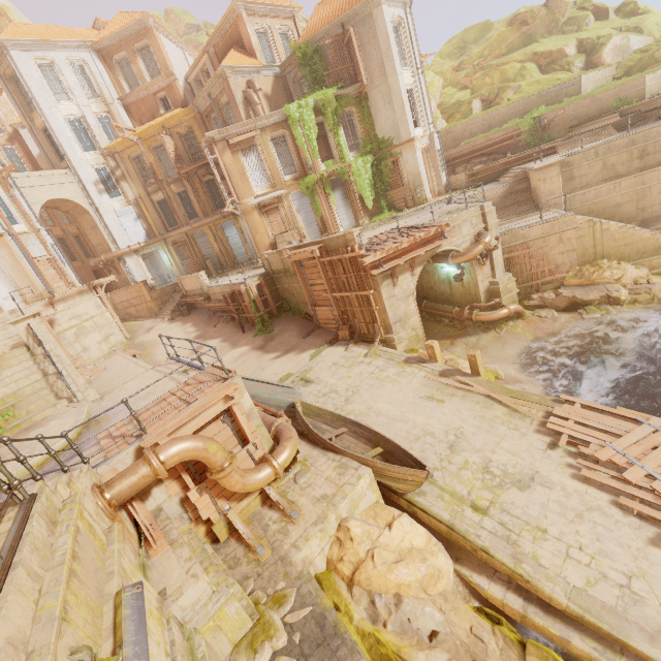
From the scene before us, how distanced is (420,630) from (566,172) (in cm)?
2214

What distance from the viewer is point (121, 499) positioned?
6.12 m

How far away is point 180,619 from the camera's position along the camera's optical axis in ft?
17.6

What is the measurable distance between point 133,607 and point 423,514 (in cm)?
739

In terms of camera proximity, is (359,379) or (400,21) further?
(400,21)

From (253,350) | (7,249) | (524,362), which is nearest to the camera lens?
(524,362)

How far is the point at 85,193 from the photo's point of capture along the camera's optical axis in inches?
1097

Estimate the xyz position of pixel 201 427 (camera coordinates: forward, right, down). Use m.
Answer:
(8.02, -3.12, 2.34)

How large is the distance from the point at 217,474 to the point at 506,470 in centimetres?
776

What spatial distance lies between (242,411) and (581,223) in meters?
18.9

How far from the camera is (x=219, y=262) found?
32344 mm

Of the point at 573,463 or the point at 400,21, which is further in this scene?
the point at 400,21

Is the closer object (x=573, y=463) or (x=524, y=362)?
(x=573, y=463)

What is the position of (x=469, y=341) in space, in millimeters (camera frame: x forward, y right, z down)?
(17938, 7539, 589)

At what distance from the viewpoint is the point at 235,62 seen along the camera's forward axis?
23047 mm

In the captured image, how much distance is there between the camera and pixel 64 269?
25.0 metres

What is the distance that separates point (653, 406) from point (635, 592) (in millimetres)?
7871

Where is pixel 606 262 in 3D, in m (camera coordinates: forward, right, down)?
(17.22, 14.39, -3.52)

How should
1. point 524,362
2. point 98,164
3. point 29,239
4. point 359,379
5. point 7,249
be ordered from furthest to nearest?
1. point 98,164
2. point 29,239
3. point 7,249
4. point 524,362
5. point 359,379

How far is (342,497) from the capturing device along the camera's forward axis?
27.0 feet

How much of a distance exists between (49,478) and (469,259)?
56.6ft

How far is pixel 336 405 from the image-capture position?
13.2 metres

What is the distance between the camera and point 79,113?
90.2 ft
